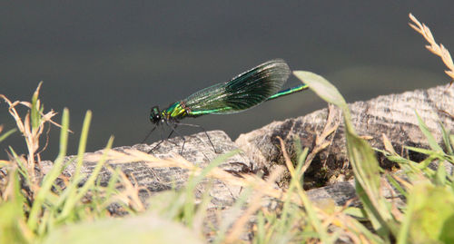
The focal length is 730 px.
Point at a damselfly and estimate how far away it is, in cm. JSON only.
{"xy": [227, 97], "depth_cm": 22.6}
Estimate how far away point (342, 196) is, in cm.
13.1
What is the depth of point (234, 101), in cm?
22.6
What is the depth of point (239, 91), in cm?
22.7
